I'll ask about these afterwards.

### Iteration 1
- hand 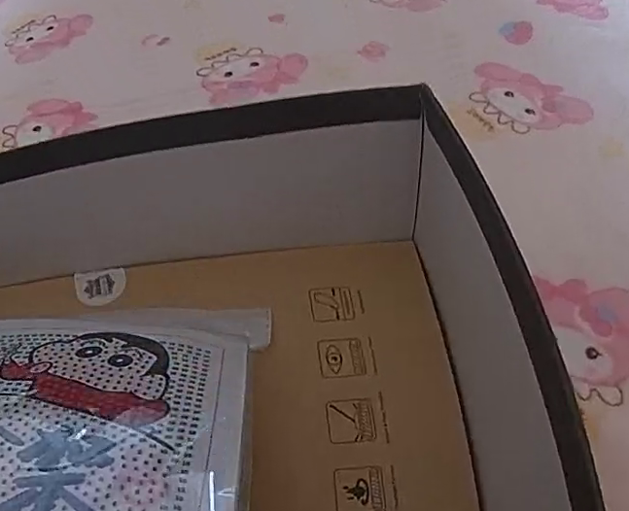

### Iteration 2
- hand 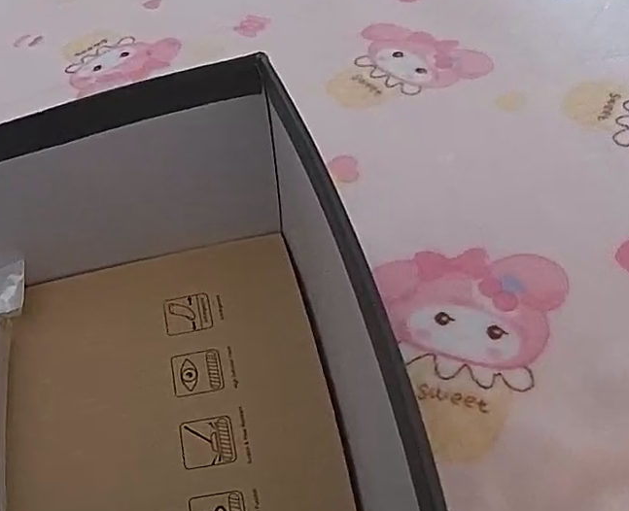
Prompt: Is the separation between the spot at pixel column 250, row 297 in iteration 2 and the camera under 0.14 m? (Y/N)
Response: N

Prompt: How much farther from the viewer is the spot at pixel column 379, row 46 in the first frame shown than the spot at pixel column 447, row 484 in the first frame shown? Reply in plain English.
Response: The camera's distance to the spot at pixel column 379, row 46 in the first frame shown is greater than its distance to the spot at pixel column 447, row 484 in the first frame shown by 0.244 m.

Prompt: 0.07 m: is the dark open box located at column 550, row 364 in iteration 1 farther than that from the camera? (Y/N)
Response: Y

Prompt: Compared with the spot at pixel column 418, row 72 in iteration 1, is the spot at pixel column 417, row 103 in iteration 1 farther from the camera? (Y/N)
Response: N

